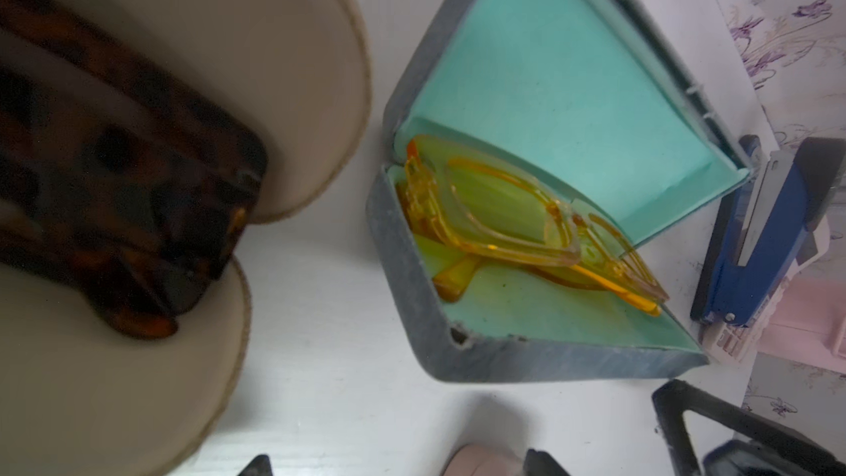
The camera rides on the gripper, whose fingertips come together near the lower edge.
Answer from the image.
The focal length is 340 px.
Looking down the gripper's axis, how far ahead of the tips is the case seen at (x=545, y=75)? A rough figure will do. About 63 millimeters.
Please check if the fingers are aligned to the case seen at (x=545, y=75) within 50 millimeters. No.
